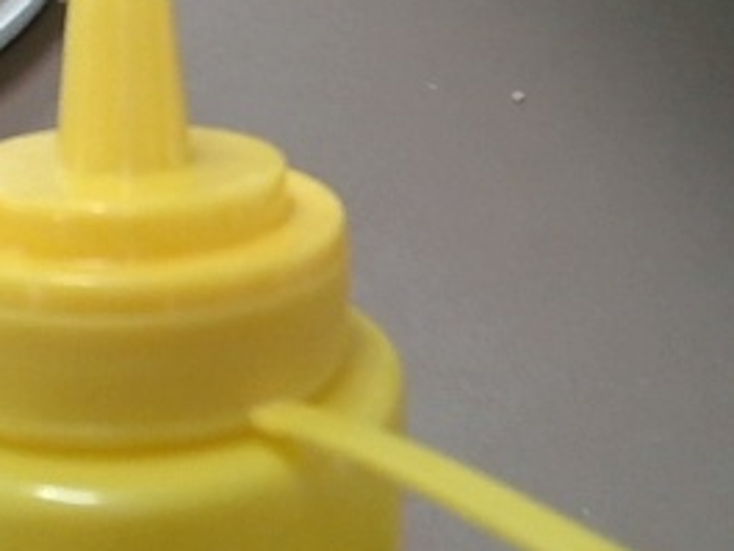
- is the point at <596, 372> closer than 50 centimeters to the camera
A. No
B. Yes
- B
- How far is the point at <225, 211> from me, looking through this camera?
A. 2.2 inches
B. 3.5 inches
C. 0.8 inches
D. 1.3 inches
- B
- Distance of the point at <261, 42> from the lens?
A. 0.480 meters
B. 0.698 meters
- A
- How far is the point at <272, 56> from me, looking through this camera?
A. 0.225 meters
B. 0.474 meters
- B
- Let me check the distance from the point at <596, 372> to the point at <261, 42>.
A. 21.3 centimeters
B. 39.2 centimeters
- A
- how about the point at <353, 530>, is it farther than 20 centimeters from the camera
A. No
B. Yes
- A
